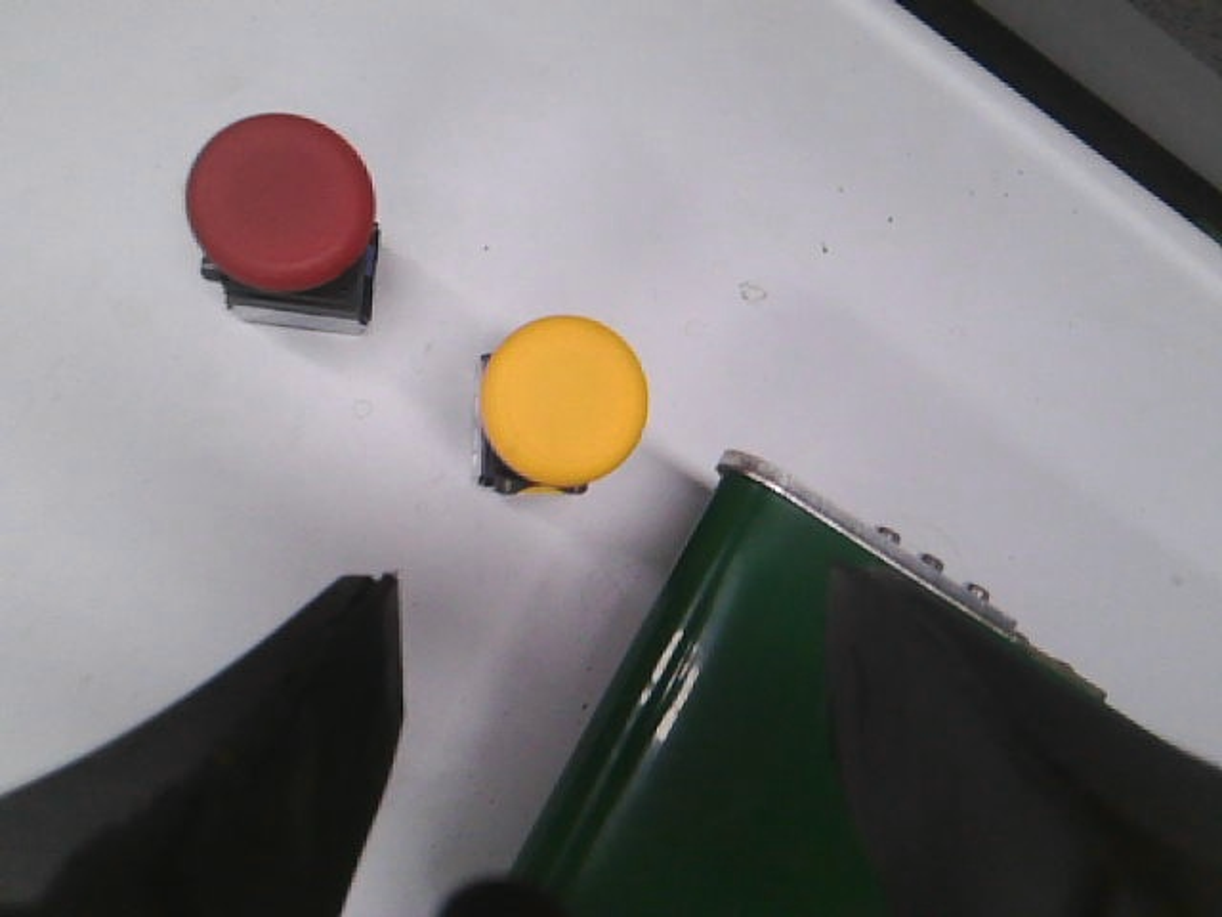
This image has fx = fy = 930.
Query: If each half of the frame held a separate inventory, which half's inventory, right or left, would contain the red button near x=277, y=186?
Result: left
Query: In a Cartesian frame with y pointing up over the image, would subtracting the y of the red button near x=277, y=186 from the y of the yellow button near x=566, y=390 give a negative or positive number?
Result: negative
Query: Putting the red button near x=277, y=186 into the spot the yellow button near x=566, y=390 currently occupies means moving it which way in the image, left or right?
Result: right
